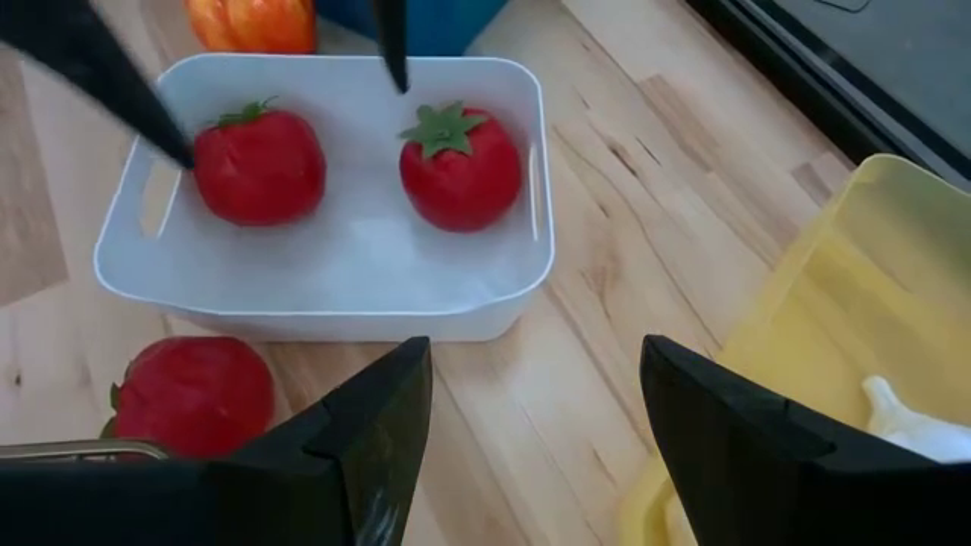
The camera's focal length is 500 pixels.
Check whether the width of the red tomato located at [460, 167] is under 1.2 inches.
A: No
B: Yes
A: No

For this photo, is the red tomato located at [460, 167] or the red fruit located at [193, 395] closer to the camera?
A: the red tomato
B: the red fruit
B: the red fruit

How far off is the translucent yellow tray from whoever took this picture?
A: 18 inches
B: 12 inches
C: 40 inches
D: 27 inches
B: 12 inches

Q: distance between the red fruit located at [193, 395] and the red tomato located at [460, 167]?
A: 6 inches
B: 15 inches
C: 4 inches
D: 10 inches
A: 6 inches

